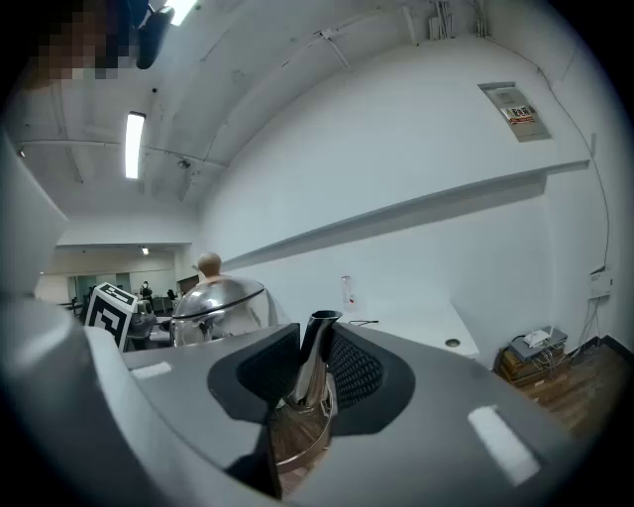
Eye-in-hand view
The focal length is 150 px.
The depth of the steel spout located at (315, 347) is 9.6 centimeters.
Judging by eye, the spot at (204, 214) is 270.0 centimeters from the camera.
distance from the spot at (321, 364) to the steel spout located at (315, 347) is roughly 1.7 centimeters
The z-distance from the camera to the spot at (286, 302) is 159.0 centimeters.
When the spot at (321, 364) and the spot at (412, 253) are compared by camera distance, the farther is the spot at (412, 253).
The distance from the camera to the spot at (309, 374) is 9.3 centimeters.
